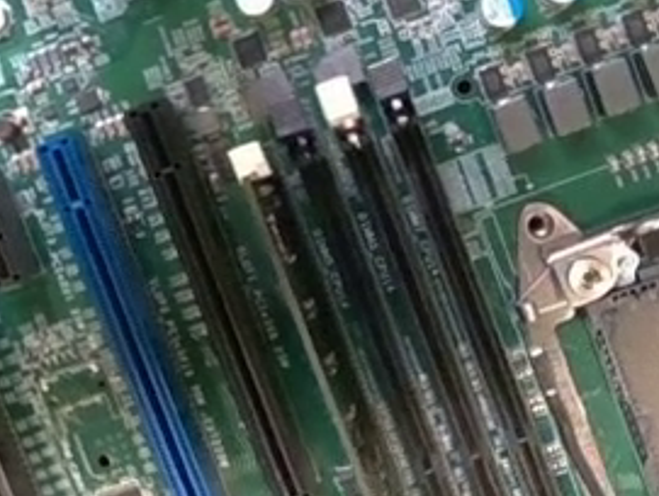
Q1. what depth is the spot at pixel [507, 198] at
In m, please.
A1. 0.202

Q2. What's the z-distance of the motherboard @ [103, 443] from the camera? In m, please.
A2. 0.215

Q3. What's the depth of the spot at pixel [609, 183] in this frame? In m, please.
A3. 0.200

Q4. How far does the spot at pixel [210, 198] lie from the point of view of this shot? In m, please.
A4. 0.204

Q5. Depth to the spot at pixel [541, 98], please. In m, please.
A5. 0.196

Q6. What's the 3D distance the spot at pixel [210, 198] to the motherboard @ [103, 443]? In m, please.
A6. 0.061

Q7. distance from camera to the spot at pixel [171, 207]? In m, please.
A7. 0.195

